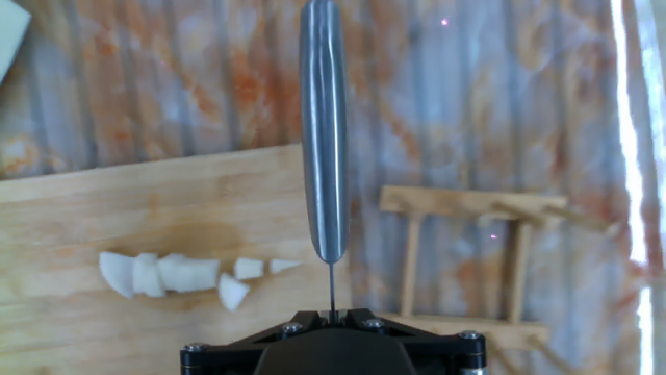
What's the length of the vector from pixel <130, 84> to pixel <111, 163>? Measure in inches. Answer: 2.7 inches
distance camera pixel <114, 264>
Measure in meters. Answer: 0.386 meters
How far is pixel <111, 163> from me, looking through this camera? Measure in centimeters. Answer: 40.3 centimeters
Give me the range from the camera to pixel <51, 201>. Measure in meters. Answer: 0.388 meters
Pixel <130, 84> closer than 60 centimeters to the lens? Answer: yes
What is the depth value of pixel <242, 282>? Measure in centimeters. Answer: 39.7 centimeters
